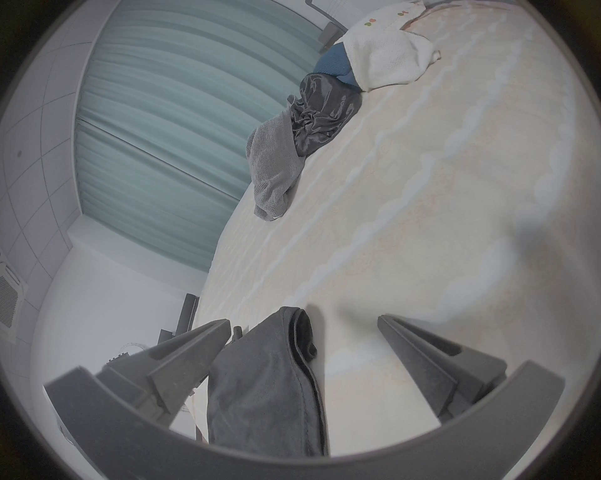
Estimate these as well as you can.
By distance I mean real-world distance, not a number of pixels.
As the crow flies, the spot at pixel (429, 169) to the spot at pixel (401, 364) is 13 cm.
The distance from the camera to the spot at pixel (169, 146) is 112 cm.
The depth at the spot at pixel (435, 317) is 6 cm.
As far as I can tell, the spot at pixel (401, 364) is 7 cm from the camera.
